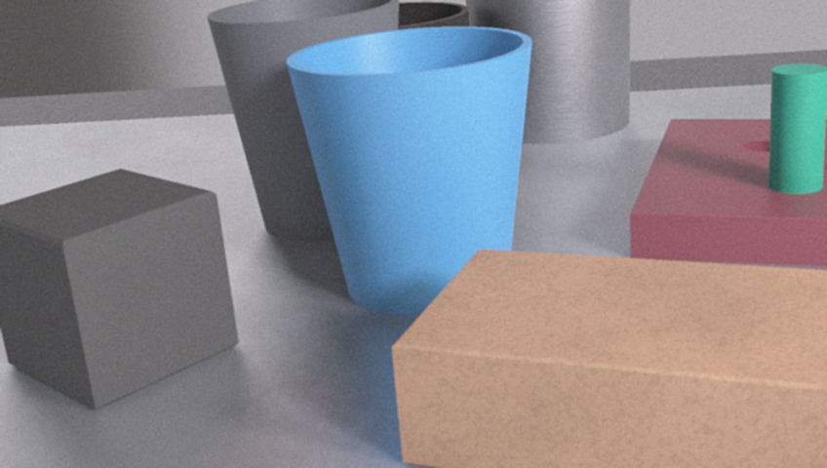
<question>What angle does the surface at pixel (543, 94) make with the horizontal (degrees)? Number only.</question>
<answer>89</answer>
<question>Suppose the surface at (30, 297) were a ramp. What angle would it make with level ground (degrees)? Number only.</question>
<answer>90</answer>
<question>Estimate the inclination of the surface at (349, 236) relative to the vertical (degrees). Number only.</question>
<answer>8</answer>
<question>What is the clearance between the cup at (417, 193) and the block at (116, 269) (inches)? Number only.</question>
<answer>1.6</answer>
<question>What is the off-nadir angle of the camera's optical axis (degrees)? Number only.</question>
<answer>70</answer>
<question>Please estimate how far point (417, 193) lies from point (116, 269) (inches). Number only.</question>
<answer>4.1</answer>
